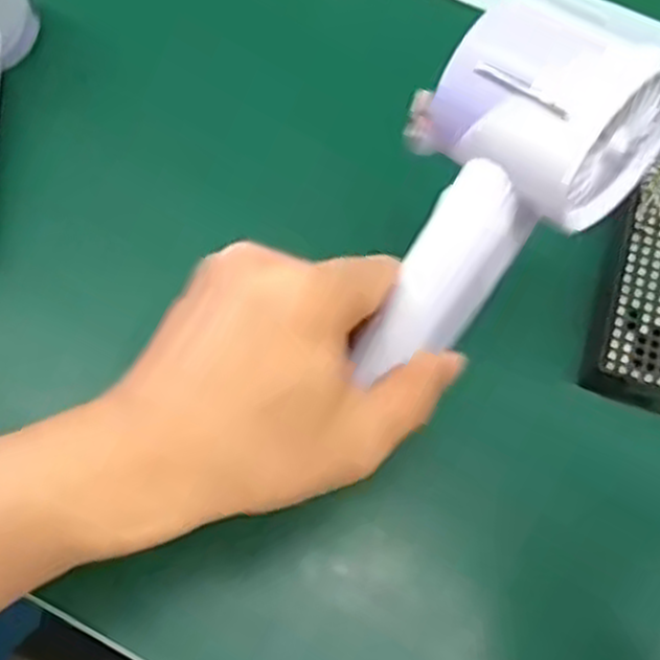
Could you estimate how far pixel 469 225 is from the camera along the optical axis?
1.002ft

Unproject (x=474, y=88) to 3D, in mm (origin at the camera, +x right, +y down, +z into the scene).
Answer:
(48, -81, 290)

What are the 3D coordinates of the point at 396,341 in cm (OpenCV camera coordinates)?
(2.5, 0.5, 31.4)

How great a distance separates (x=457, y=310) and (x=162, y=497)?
131 mm

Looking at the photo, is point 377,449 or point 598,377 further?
point 598,377

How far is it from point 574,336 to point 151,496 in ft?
0.899

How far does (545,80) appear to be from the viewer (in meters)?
0.277

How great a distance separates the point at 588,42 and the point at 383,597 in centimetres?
23.2

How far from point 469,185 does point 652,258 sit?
163 mm

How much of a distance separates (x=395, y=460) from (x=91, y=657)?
40.1 cm

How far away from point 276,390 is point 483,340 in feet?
0.753

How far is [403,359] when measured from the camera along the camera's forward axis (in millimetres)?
315

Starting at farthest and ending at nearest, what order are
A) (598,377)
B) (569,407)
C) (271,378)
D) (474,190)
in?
(569,407), (598,377), (474,190), (271,378)

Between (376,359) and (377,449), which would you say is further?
(376,359)

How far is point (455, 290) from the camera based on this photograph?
311 millimetres

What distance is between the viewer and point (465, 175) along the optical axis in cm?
30.8

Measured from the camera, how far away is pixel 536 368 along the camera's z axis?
0.465m

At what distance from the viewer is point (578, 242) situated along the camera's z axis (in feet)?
1.501

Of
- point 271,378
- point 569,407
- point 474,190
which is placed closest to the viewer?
point 271,378

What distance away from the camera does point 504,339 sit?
470 millimetres

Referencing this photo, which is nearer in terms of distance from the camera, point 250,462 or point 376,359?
point 250,462

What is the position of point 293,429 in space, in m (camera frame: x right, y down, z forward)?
(-0.012, 0.033, 0.272)

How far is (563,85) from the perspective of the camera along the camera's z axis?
0.275m
